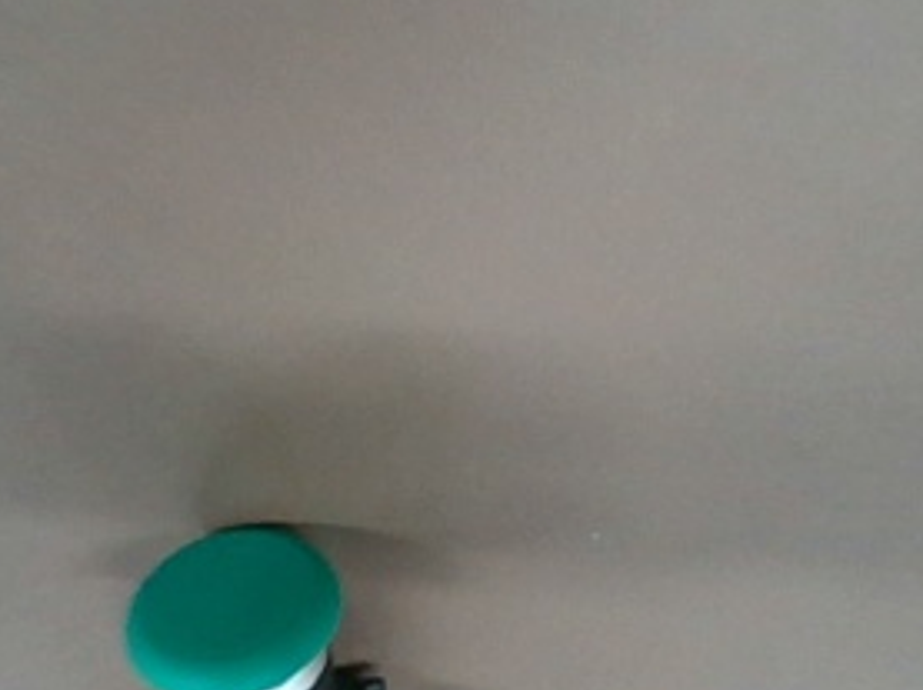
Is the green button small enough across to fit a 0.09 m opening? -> yep
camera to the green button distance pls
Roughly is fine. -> 0.23 m
